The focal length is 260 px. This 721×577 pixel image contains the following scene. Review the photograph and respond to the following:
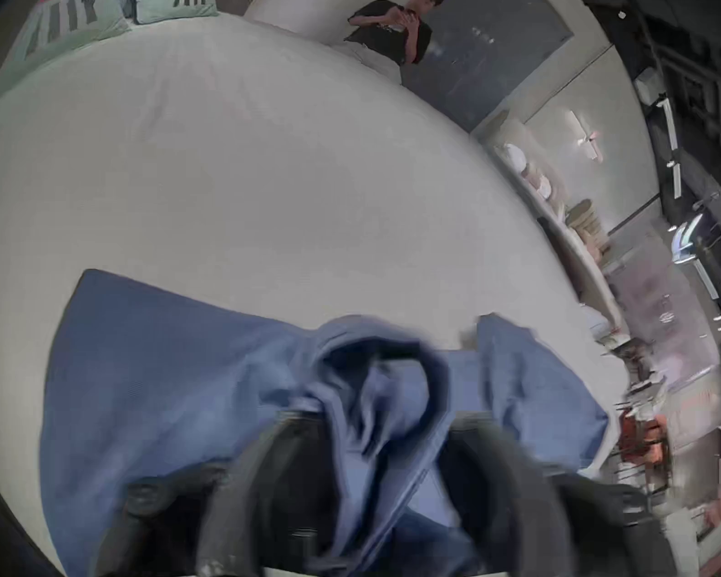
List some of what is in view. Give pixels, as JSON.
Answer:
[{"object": "shirt", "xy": [167, 394]}]

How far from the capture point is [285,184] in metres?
0.185

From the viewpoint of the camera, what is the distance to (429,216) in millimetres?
284

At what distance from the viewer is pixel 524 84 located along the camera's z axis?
188.1cm

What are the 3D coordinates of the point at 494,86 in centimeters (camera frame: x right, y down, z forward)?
(137.3, -223.5, 199.9)

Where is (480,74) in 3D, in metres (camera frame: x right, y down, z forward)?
(1.183, -2.284, 1.913)

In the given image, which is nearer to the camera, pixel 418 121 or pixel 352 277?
pixel 352 277

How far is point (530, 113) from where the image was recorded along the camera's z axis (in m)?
2.158

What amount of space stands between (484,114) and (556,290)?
9.393 feet

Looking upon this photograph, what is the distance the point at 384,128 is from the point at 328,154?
0.684 feet

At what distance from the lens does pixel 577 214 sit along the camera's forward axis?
10.448 feet

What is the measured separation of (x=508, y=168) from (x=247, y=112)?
263.3 cm

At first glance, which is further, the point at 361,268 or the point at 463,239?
the point at 463,239

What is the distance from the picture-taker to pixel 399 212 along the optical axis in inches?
9.81

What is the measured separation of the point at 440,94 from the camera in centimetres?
217.2

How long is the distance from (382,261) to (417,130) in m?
0.455

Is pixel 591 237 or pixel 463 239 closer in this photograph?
pixel 463 239

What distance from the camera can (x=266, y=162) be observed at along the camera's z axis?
0.615 feet
